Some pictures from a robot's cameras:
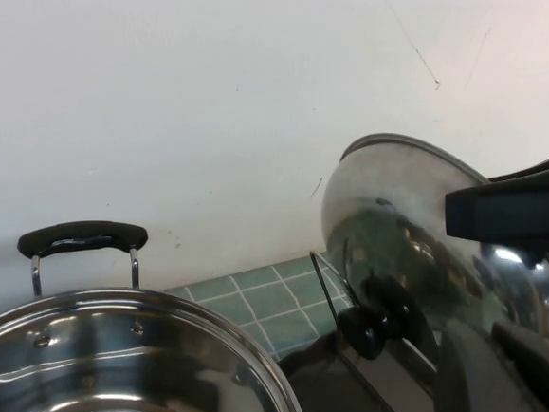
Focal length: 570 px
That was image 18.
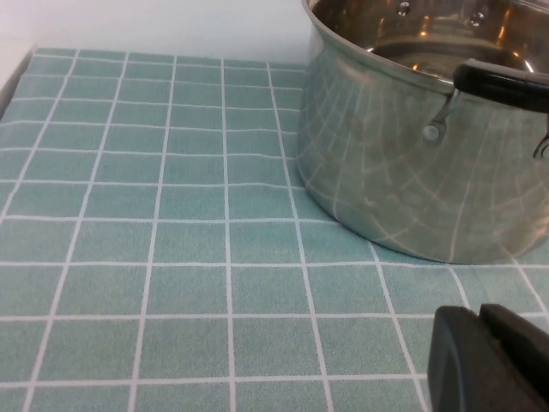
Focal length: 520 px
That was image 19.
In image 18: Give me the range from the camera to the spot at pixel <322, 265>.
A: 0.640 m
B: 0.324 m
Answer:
A
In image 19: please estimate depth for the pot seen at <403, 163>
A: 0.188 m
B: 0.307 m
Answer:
B
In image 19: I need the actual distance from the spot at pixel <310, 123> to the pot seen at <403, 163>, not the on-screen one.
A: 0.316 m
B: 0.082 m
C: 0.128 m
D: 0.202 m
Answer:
B
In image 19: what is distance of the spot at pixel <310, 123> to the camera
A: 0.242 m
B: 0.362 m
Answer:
B
